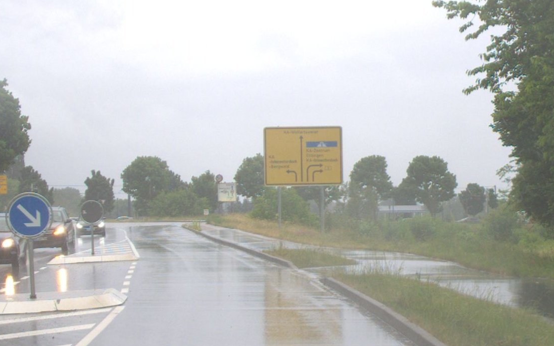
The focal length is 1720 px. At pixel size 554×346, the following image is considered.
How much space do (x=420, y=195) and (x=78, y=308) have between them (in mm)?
54953

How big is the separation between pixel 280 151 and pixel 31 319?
56305 mm

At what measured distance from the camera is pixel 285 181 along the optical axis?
258ft

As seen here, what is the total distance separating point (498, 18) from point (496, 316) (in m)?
18.6

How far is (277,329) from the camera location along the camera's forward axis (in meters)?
78.6

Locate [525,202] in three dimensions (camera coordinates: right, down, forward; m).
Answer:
(9.11, 1.05, 62.69)

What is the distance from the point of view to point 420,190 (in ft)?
258

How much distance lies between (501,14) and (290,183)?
42.1 meters

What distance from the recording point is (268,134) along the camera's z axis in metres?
78.9

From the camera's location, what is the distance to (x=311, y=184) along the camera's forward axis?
259 feet

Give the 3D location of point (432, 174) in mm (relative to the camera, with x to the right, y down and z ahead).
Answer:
(7101, 57, 78514)

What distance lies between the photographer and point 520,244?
44.0 meters

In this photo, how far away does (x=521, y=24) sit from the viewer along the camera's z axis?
37.0 metres

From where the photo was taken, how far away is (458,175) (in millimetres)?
78428

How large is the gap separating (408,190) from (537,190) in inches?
887

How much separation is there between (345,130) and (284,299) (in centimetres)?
823

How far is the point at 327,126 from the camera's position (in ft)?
259

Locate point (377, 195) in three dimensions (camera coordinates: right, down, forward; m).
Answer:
(4.62, 1.01, 78.86)
